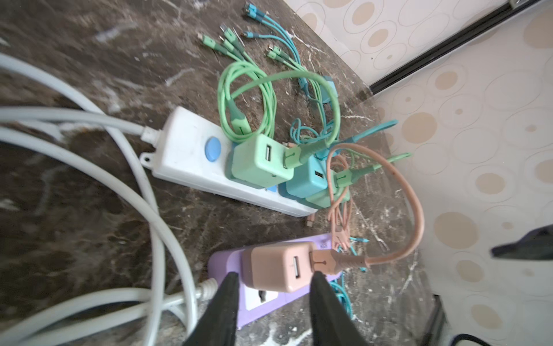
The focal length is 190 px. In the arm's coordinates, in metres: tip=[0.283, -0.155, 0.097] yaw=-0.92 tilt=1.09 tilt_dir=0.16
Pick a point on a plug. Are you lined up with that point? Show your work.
Plug: at (277, 265)
Where the gripper would land if lowered straight down: (200, 279)
Gap right in the picture ≈ 0.024 m
Gap up in the picture ≈ 0.008 m
Picture right, in the arm's axes = (cos(yaw), sin(yaw)) = (cos(-0.92), sin(-0.92)) = (0.606, -0.796)
Picture up, in the arm's axes = (-sin(yaw), cos(yaw)) = (0.796, 0.606)
Move = gap right × picture right + gap up × picture up = 0.024 × (0.606, -0.796) + 0.008 × (0.796, 0.606) = (0.021, -0.014) m
Target = tip + move = (0.283, -0.155) + (0.021, -0.014) = (0.304, -0.169) m
Distance to move = √(0.021² + (-0.014)²) = 0.025 m
Lined up (within 0.02 m)? 0.025 ≥ 0.02, so no
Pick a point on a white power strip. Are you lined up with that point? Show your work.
White power strip: at (179, 163)
Where the gripper would land if lowered straight down: (200, 279)
Gap right in the picture ≈ -0.036 m
Gap up in the picture ≈ 0.073 m
Picture right, in the arm's axes = (cos(yaw), sin(yaw)) = (cos(-0.92), sin(-0.92)) = (0.606, -0.796)
Picture up, in the arm's axes = (-sin(yaw), cos(yaw)) = (0.796, 0.606)
Move = gap right × picture right + gap up × picture up = -0.036 × (0.606, -0.796) + 0.073 × (0.796, 0.606) = (0.036, 0.073) m
Target = tip + move = (0.283, -0.155) + (0.036, 0.073) = (0.319, -0.082) m
Distance to move = √(0.036² + 0.073²) = 0.081 m
Lined up (within 0.02 m)? 0.081 ≥ 0.02, so no
